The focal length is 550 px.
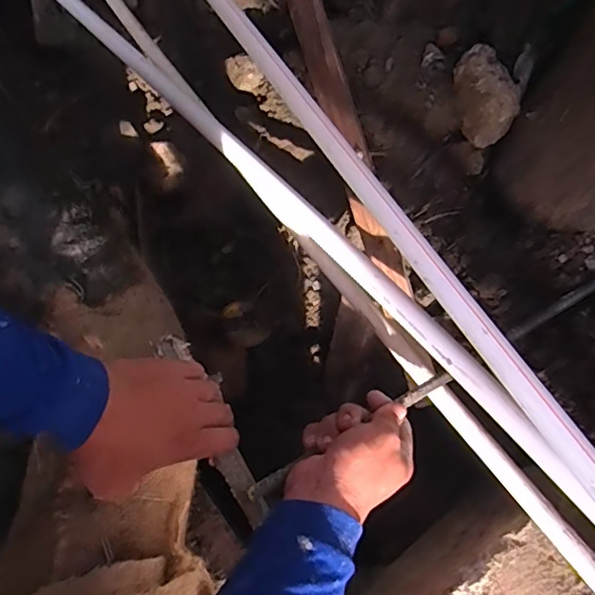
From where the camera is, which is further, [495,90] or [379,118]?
[379,118]

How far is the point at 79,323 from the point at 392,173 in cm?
44.6

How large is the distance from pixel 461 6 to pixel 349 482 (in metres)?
0.639

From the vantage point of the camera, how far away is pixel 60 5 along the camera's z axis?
917 millimetres

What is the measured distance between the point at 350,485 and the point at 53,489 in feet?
0.974

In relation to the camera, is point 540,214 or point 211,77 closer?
point 540,214

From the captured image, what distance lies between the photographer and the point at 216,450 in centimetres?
45.2

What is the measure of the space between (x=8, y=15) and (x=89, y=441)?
99.7 cm

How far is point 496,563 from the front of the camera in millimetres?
465

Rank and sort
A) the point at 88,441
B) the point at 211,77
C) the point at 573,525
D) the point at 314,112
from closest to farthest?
the point at 88,441 → the point at 573,525 → the point at 314,112 → the point at 211,77

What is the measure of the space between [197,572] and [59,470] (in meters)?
0.167

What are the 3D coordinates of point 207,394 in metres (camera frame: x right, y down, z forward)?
(-0.079, 0.085, 0.477)

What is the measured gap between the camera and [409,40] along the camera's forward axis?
72.7 cm

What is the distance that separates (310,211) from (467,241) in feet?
0.711

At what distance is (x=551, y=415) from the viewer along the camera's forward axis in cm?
43.2

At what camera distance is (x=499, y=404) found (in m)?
0.470

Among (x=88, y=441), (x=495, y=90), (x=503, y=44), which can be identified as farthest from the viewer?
(x=503, y=44)

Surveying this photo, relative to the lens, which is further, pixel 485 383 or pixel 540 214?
pixel 540 214

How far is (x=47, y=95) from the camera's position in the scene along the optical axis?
0.932 metres

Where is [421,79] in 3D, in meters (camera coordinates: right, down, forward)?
(0.160, -0.280, 0.702)

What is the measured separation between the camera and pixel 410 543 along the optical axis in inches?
27.29

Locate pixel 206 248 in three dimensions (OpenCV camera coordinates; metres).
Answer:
(-0.142, -0.077, 0.856)

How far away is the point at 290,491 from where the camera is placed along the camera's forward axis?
1.389ft
